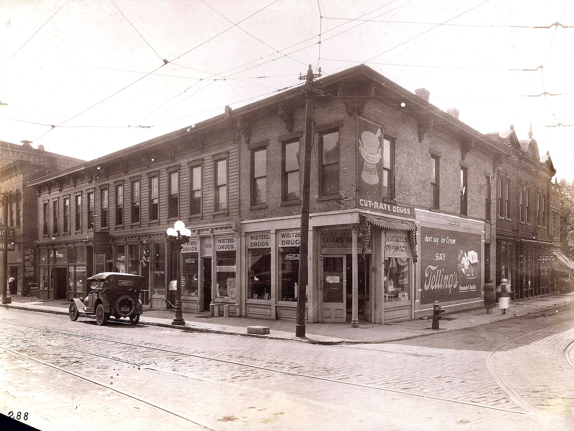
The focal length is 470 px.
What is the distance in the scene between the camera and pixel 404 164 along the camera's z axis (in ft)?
59.8

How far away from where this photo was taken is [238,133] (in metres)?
19.7

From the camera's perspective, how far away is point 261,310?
1864 cm

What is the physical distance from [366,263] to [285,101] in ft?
21.7

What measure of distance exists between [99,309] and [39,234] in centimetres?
1804

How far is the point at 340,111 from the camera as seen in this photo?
16.3 meters

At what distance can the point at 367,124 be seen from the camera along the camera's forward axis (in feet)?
53.6

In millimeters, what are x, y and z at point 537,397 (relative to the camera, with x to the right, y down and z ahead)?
(3673, 2654, 6952)

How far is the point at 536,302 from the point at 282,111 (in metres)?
18.8

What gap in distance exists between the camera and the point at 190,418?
19.0 feet

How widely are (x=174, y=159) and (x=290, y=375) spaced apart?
1673 centimetres

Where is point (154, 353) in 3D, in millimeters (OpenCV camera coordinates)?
(-3095, 3210, 11043)

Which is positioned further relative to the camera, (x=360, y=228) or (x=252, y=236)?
(x=252, y=236)

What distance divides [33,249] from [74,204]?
25.0 feet

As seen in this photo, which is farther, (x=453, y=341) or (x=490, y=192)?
(x=490, y=192)

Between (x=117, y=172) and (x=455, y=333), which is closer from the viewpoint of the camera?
(x=455, y=333)

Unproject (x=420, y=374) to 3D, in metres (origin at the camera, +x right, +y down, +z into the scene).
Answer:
(2.42, 2.89, 8.62)

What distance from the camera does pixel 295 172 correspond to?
58.1 feet

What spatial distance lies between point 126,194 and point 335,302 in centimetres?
1479

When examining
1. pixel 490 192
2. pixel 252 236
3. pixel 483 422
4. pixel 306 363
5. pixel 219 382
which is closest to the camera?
pixel 483 422

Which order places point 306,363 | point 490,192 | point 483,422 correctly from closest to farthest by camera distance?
point 483,422 < point 306,363 < point 490,192

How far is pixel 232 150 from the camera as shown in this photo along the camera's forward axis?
20.1 m

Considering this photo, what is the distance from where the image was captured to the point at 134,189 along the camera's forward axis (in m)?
25.8
